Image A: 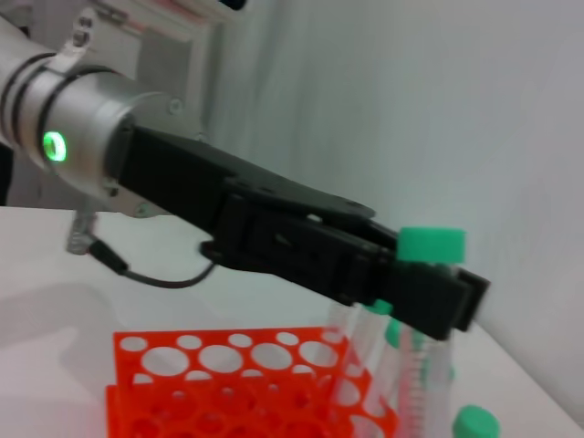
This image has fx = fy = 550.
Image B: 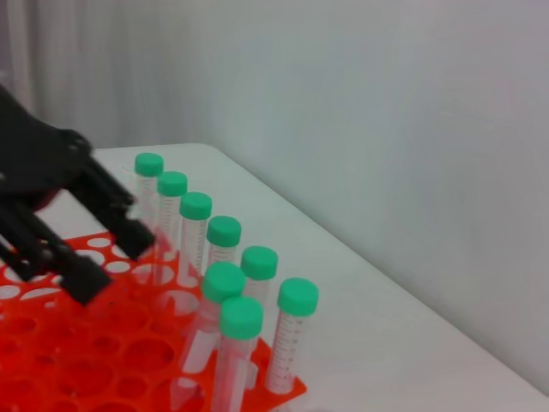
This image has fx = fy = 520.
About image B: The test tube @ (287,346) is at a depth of 289 mm.
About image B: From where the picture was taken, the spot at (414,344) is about 415 mm away.
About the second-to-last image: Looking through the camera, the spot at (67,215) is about 577 mm away.
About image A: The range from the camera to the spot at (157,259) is 531 mm.
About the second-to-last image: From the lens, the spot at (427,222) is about 654 mm away.
